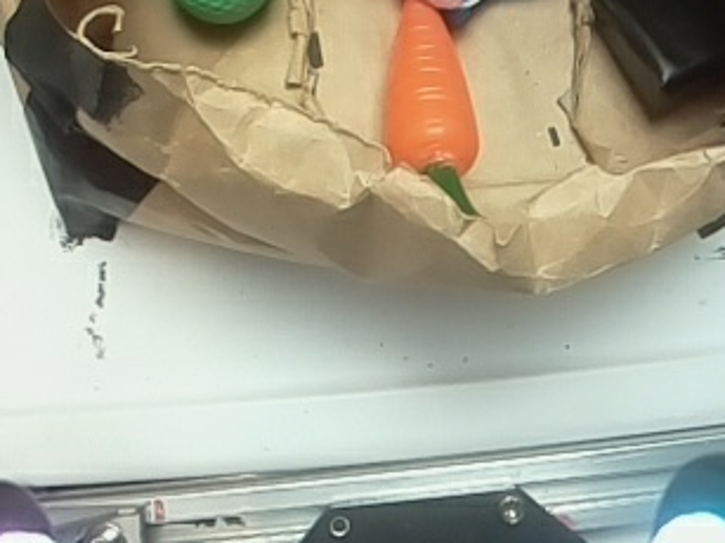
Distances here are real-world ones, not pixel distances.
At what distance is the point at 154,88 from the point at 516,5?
182mm

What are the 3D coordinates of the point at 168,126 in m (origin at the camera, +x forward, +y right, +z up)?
(0.179, -0.045, 0.034)

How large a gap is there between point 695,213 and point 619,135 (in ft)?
0.381

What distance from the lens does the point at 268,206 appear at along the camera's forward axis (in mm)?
189

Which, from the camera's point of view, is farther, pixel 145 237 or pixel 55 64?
pixel 145 237

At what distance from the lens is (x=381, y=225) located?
0.606 feet

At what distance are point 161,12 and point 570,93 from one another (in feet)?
0.529

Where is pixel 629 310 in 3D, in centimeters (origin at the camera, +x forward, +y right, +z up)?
(29.6, 10.1, -1.5)

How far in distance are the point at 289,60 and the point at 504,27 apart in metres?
0.085

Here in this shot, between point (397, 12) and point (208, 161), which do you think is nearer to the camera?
point (208, 161)

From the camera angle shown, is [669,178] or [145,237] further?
[145,237]

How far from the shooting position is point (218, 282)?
0.961 ft

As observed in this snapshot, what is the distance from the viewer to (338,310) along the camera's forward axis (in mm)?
293

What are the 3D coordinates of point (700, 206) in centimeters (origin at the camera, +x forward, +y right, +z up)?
(18.9, 8.2, 1.6)

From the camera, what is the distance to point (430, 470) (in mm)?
290

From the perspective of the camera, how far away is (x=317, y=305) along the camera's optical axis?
29.3cm

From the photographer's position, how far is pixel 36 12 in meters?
0.176

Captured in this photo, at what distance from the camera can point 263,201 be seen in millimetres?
187

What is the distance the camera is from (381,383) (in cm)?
29.2

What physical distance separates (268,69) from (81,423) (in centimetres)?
15.1

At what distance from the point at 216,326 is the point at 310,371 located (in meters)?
0.039
